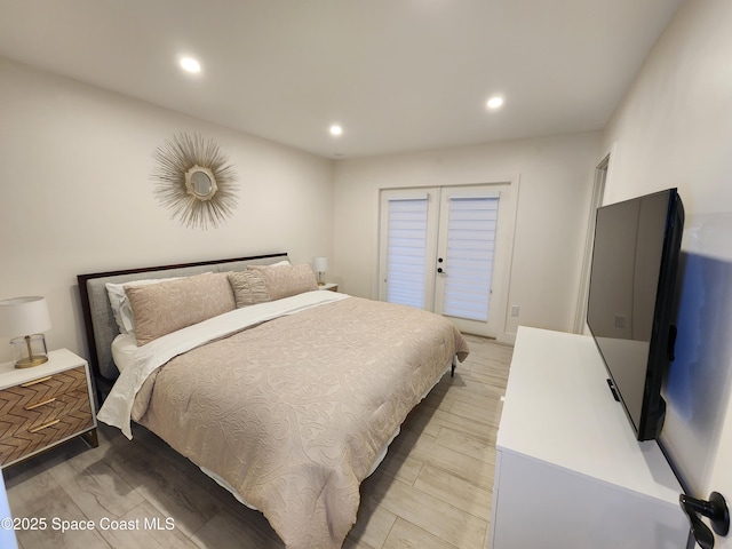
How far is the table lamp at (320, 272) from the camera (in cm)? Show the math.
Edge pixels: (320, 256), (320, 286)
Real span ≈ 39.8 cm
Apparent span = 286 − 256 = 30 px
Focal length ≈ 300 px
Depth = focal length × real span ÷ apparent span = 300 × 39.8 ÷ 30 = 398.0 cm
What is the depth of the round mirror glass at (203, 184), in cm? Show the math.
Edge pixels: (201, 171), (201, 195)
Real span ≈ 23.6 cm
Apparent span = 195 − 171 = 24 px
Depth = focal length × real span ÷ apparent span = 300 × 23.6 ÷ 24 = 295.0 cm
